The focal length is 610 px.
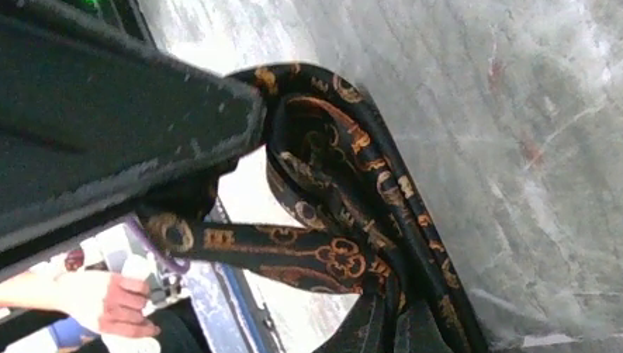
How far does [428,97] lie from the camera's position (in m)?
0.119

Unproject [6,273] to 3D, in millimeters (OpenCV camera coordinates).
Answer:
(-68, 22, 150)

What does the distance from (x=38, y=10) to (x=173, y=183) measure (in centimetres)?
4.3

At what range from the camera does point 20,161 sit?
12.2 centimetres

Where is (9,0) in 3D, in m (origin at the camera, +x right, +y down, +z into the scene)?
(-0.053, -0.031, 0.122)

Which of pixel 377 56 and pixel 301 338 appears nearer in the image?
pixel 377 56

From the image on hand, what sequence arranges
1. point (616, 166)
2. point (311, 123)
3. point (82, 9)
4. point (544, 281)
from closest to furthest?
point (616, 166) < point (544, 281) < point (311, 123) < point (82, 9)

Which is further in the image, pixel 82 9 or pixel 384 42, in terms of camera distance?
pixel 82 9

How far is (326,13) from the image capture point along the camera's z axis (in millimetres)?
152

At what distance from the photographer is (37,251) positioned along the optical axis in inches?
5.82

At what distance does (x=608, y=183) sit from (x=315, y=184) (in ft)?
0.252

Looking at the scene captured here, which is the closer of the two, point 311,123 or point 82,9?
point 311,123

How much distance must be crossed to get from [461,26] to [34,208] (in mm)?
83

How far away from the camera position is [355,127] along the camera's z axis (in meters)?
0.138

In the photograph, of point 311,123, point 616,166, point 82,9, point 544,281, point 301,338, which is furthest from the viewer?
point 82,9

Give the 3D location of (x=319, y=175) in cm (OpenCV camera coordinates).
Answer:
(0.2, 0.0, 14.4)

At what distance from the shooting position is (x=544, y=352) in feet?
0.356

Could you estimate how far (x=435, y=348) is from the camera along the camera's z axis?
9.8 centimetres

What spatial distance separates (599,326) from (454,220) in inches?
1.58

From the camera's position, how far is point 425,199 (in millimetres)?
135

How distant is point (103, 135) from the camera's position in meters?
0.126

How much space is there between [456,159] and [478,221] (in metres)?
0.013
